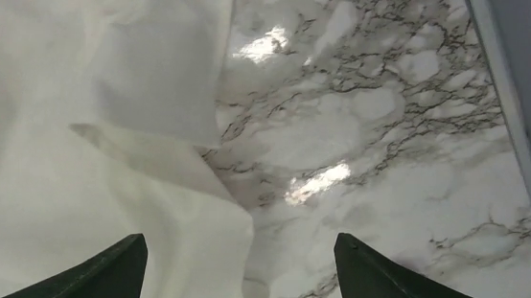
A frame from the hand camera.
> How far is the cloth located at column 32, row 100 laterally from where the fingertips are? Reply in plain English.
Laterally, the cloth located at column 32, row 100 lies away from the gripper tips by 15.6 cm left.
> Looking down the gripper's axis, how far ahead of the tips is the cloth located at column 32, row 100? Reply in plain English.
To be level with the cloth located at column 32, row 100, the gripper must still advance 14.8 cm.
